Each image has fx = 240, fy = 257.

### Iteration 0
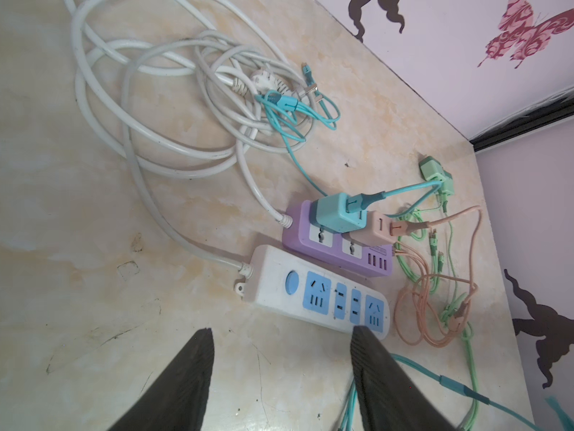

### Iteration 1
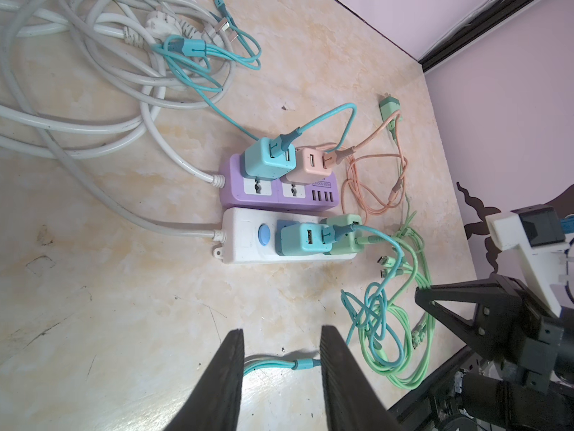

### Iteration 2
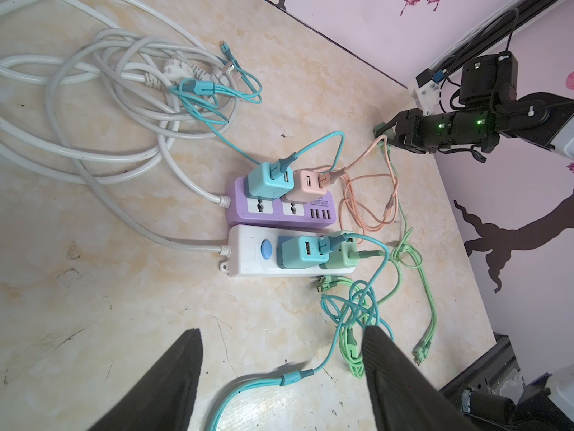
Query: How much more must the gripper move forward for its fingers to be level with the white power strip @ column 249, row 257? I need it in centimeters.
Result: 14.8 centimetres
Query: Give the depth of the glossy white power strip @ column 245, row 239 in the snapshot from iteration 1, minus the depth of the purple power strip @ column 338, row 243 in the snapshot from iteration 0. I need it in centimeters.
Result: -3.9 centimetres
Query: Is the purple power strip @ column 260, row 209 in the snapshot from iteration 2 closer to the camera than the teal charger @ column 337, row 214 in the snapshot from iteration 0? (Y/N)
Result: N
